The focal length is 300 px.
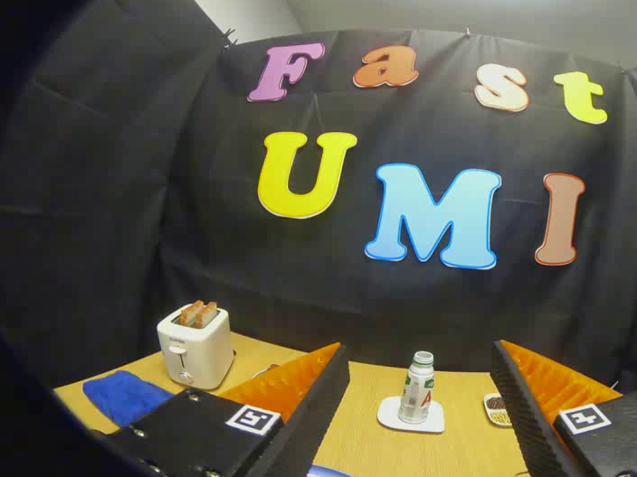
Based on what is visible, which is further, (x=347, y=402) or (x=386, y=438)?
(x=347, y=402)

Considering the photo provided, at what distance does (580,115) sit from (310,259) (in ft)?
3.039

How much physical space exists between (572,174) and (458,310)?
0.534 metres

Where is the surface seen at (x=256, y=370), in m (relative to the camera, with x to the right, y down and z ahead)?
(-0.188, 0.376, 0.686)

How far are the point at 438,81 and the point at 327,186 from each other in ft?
1.559

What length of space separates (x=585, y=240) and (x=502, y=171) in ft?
1.055

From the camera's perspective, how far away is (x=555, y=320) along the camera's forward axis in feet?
1.879

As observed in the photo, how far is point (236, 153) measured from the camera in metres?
0.918

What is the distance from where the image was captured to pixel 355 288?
0.773m

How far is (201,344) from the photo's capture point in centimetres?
53.5

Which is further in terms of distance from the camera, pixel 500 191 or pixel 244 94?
pixel 244 94

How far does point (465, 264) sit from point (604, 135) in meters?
0.622

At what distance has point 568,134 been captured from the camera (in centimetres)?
55.0

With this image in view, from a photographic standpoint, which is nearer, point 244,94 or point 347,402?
point 347,402

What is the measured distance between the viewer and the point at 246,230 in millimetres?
893

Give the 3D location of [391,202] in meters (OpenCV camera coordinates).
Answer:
(0.184, -0.105, 0.737)

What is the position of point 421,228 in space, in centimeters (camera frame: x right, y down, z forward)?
(25.5, -3.0, 70.9)

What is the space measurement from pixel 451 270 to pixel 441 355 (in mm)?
276

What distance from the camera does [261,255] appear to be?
87.5cm

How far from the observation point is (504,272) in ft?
2.071

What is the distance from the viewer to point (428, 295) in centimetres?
70.5
